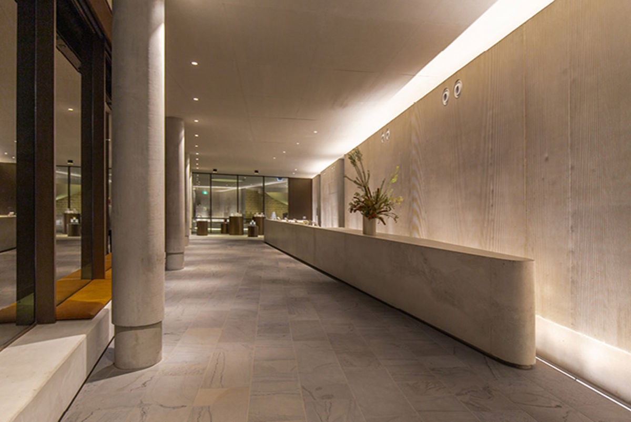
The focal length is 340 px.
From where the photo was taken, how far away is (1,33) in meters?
2.51

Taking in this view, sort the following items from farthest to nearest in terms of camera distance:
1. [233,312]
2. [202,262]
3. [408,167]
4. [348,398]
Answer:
1. [202,262]
2. [408,167]
3. [233,312]
4. [348,398]

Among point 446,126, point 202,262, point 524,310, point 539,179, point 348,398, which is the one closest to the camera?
point 348,398

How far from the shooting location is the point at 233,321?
13.0 ft

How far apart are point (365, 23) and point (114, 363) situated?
4313 millimetres

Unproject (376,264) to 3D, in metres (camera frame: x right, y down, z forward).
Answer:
(0.90, 0.79, 5.03)

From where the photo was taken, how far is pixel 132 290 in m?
2.74

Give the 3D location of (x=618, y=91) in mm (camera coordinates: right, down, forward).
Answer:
(2350, -929, 2654)

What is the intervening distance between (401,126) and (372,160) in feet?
6.38

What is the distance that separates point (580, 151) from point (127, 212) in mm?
3846

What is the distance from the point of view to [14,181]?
261cm

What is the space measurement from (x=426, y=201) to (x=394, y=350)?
352cm

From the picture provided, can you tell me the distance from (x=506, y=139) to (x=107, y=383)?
15.0 feet

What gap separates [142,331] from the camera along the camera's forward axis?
9.18 ft

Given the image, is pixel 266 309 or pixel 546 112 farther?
pixel 266 309

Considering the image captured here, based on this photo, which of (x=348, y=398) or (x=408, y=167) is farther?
(x=408, y=167)

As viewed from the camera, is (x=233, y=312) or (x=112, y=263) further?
(x=233, y=312)

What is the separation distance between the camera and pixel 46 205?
108 inches

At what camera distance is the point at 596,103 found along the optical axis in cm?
283

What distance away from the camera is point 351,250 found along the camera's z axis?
234 inches

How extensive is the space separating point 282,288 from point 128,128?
3731 mm

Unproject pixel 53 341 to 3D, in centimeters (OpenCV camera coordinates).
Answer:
(-180, 89, 234)

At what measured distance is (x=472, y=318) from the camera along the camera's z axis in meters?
3.26
